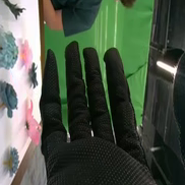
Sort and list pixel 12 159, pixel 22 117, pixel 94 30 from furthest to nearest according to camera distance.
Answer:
pixel 94 30
pixel 22 117
pixel 12 159

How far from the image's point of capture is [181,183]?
2.14 m

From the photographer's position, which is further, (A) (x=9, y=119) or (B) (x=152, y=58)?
(B) (x=152, y=58)

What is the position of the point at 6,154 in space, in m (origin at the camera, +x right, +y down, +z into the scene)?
(-0.198, 0.080, 0.265)

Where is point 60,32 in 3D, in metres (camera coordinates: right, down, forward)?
(-0.394, -0.412, 1.395)

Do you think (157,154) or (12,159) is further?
(157,154)

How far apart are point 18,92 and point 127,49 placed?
1.36m

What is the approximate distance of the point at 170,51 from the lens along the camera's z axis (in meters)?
2.49

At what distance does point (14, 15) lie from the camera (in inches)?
11.17

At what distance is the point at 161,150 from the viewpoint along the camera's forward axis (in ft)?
8.48

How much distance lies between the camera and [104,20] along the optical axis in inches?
54.79

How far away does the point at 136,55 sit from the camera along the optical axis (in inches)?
57.95

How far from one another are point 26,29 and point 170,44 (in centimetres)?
293.6

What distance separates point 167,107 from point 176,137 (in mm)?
371

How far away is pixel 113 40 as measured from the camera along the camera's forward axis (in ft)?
4.69

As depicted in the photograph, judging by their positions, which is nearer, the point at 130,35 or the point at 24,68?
the point at 24,68

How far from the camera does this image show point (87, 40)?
1408 millimetres

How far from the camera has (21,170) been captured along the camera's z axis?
33.0 cm

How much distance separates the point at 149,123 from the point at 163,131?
492 mm

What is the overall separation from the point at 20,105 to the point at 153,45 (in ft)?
10.23

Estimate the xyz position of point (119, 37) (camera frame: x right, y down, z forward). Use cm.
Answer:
(34.0, -39.5, 143.7)

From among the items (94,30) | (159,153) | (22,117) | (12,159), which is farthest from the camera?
(159,153)

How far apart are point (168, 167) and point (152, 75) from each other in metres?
1.19
